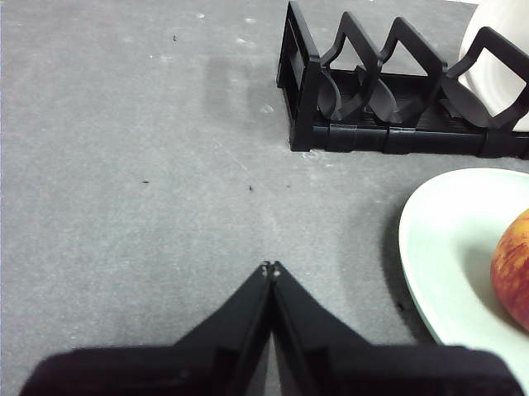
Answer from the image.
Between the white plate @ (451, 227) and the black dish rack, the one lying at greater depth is the black dish rack.
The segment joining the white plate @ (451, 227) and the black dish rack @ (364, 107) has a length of 4.6 inches.
